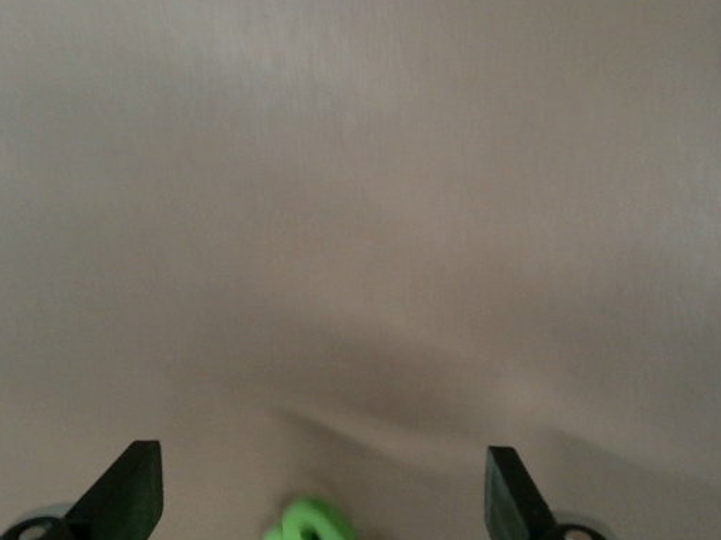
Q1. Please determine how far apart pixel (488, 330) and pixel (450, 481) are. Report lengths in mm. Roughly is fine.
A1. around 55 millimetres

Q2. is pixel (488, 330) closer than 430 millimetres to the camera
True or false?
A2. true

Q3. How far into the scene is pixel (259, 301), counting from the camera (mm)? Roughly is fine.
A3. around 195 millimetres

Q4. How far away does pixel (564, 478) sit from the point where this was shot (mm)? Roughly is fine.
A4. around 181 millimetres

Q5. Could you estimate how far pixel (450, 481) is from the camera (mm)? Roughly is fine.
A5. around 190 millimetres

